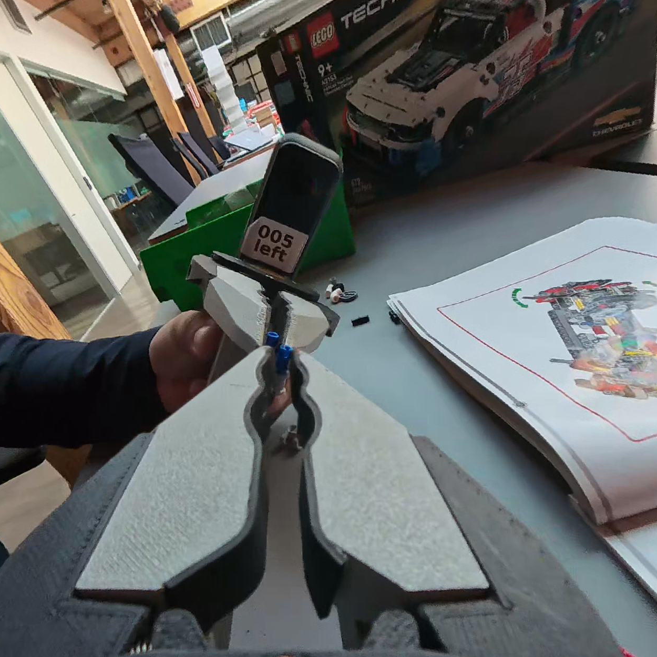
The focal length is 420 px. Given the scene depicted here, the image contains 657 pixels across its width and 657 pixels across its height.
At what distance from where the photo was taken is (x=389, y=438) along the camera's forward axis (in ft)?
0.309

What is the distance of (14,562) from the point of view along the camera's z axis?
0.057 metres

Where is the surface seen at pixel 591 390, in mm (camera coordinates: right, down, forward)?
(124, 33, 215)

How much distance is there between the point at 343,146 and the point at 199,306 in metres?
0.336

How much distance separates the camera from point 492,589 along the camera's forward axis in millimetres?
62

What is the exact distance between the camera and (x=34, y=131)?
4.379 m

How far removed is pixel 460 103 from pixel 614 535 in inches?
23.57

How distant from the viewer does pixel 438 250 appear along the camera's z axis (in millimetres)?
483

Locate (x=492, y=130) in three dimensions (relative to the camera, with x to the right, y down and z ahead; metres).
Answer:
(0.210, -0.251, 0.638)

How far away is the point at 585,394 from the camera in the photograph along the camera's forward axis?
0.212m

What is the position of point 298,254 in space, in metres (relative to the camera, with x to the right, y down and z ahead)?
(-0.023, -0.047, 0.302)

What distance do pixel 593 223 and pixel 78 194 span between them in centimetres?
547.3

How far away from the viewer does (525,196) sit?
20.83 inches

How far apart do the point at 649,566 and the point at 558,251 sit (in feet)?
0.926

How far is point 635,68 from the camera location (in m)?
0.560

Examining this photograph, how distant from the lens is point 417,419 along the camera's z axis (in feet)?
0.862

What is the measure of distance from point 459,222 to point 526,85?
20.4 cm
